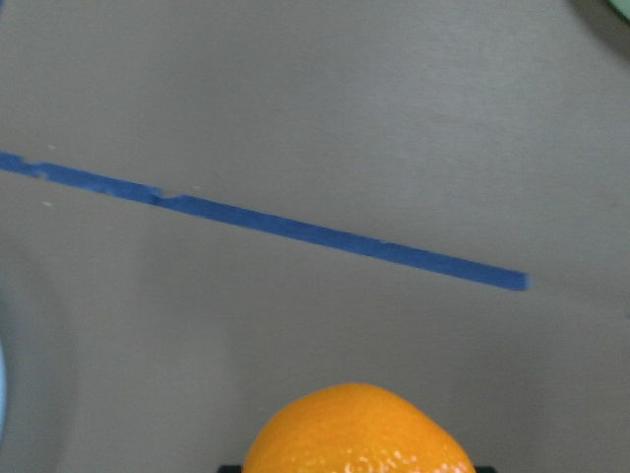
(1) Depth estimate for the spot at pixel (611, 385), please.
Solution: About 8.7 in
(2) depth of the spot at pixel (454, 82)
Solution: About 9.9 in
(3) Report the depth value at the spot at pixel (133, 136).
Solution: About 9.9 in
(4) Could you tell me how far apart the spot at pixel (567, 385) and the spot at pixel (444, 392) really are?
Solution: About 2.4 in
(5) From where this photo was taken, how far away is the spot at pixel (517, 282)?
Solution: About 9.1 in
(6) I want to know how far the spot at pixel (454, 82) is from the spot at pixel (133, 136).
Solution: About 7.1 in
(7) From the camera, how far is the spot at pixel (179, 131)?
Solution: About 9.9 in
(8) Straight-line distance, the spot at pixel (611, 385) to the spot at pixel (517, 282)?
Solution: About 2.6 in
